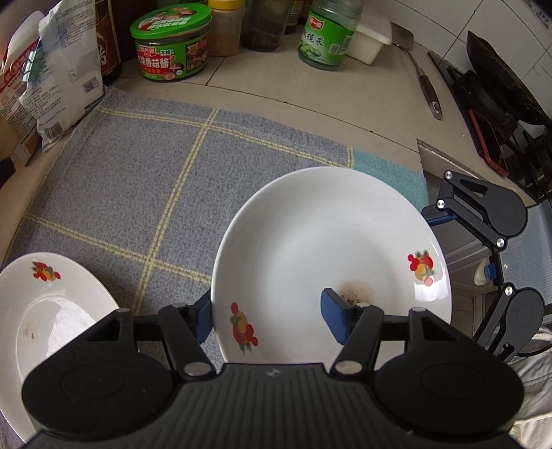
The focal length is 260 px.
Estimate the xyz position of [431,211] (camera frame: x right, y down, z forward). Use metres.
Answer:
(0.129, -0.017, 0.182)

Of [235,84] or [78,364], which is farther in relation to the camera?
[235,84]

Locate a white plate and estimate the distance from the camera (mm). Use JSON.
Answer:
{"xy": [328, 242], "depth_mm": 177}

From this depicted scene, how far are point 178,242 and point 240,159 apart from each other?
0.324 ft

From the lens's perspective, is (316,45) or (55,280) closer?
(55,280)

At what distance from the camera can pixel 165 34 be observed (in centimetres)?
19.6

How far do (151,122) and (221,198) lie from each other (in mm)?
123

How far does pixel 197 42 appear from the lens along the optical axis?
0.231m

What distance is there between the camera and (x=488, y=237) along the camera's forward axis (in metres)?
0.150

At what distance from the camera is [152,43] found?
20.8cm

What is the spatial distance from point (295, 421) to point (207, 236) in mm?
176

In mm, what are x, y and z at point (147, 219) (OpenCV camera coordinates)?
(-106, -11, 199)

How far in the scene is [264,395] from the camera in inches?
2.01

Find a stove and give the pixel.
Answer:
[497,106]

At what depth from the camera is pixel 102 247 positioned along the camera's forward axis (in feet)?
0.596

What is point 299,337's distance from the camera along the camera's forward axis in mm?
153

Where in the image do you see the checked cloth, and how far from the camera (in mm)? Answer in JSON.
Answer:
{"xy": [138, 190], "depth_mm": 206}

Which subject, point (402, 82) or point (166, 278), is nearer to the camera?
point (166, 278)

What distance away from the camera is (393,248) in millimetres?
185

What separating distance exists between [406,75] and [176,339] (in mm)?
567
